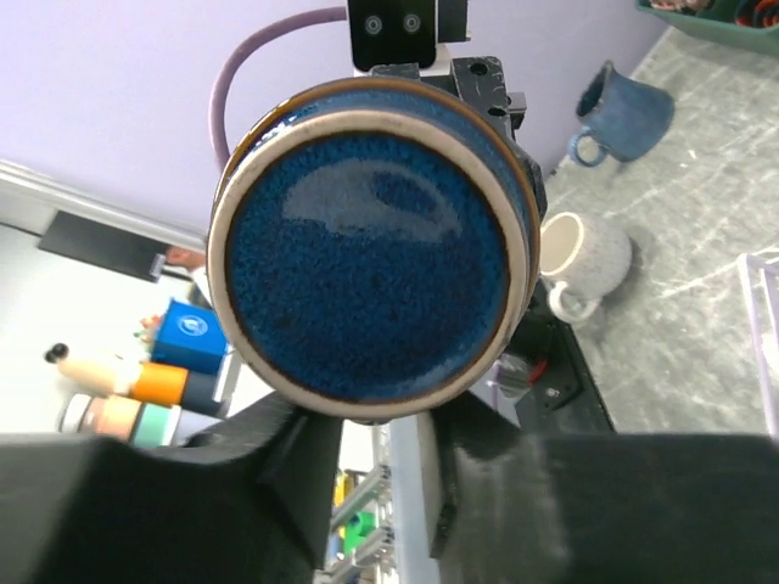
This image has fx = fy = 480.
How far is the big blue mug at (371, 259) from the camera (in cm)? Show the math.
Real size: about 6.3 cm
Edge pixels: (347, 417), (400, 80)
Apparent size = sqrt((400 - 347)^2 + (417 - 80)^2) = 341 px
Depth = focal length * real size / apparent size = 480 * 6.3 / 341 = 8.9 cm
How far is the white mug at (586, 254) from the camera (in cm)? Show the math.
Real size: about 11.9 cm
Edge pixels: (586, 215), (586, 318)
Apparent size = 318 - 215 = 103 px
Depth = focal length * real size / apparent size = 480 * 11.9 / 103 = 55.5 cm
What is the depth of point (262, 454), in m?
0.06
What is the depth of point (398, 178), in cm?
7.8
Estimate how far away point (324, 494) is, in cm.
9.8
